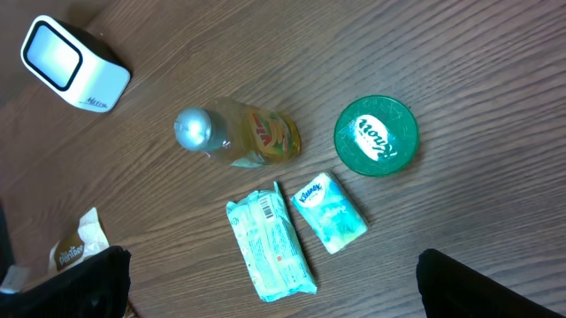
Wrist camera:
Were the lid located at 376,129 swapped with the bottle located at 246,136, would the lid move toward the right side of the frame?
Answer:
no
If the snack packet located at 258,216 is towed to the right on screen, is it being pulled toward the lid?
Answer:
yes
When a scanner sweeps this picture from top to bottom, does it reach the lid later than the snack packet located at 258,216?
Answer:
no
